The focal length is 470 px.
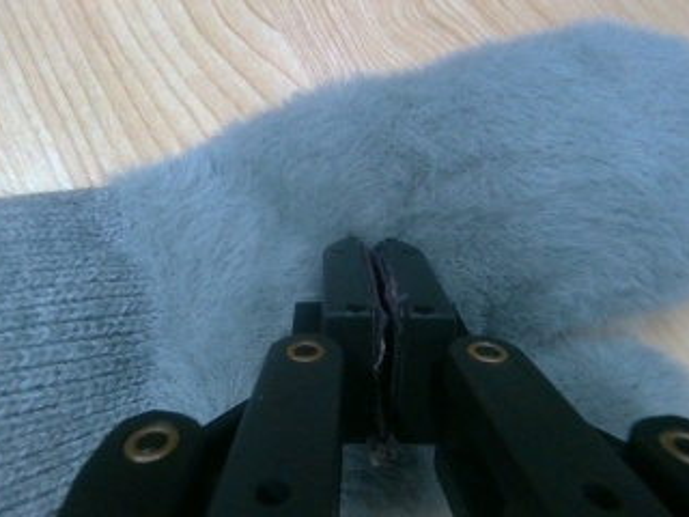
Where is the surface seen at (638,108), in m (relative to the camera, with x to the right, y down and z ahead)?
(0.083, -0.042, 0.135)

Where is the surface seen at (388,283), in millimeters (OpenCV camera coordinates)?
(8, 5, 91)

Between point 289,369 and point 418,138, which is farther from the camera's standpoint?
point 418,138

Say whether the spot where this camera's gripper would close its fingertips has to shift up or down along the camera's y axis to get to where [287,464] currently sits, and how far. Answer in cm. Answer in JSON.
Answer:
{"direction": "down", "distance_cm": 1.6}

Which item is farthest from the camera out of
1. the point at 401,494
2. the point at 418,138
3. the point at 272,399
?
the point at 418,138

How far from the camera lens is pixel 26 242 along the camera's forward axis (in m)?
0.101

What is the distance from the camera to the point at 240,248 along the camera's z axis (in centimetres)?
10.8

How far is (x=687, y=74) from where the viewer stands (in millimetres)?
143

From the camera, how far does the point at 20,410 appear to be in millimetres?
89

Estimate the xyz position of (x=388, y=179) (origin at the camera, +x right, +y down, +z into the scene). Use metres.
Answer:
(0.011, -0.019, 0.116)

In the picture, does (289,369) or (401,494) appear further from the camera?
(401,494)

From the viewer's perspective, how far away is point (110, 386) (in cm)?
9.4

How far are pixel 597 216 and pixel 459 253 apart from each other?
0.117 feet

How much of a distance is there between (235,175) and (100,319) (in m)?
0.046

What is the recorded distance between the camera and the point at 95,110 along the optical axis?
136 millimetres

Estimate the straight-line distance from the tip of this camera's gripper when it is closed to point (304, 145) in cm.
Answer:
3.9

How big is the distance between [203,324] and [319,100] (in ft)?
0.236

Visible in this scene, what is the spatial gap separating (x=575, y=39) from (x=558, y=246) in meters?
0.078

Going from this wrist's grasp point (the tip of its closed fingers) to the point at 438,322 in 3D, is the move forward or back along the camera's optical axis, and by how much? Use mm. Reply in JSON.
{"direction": "back", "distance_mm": 35}

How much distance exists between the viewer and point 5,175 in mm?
127

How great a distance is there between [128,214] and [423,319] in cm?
7.6

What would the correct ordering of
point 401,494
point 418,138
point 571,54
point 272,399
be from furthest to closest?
1. point 571,54
2. point 418,138
3. point 401,494
4. point 272,399

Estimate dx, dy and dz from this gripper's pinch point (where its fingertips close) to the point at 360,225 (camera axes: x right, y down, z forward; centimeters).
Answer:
(0.0, -1.4, 0.0)

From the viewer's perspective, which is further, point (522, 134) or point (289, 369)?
point (522, 134)

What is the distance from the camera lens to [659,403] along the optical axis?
0.100 metres

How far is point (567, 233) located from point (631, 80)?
0.205 feet

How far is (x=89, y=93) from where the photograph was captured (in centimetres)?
13.7
